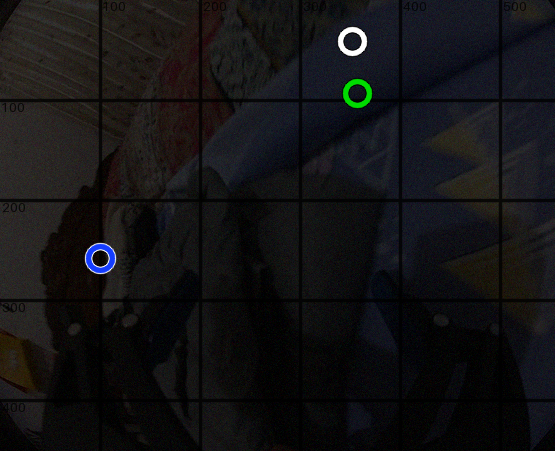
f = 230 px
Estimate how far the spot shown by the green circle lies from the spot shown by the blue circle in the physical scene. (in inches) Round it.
roughly 54 inches
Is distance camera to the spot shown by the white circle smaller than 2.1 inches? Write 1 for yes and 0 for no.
0
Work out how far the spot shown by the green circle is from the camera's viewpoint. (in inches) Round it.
roughly 6 inches
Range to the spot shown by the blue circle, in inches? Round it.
roughly 38 inches
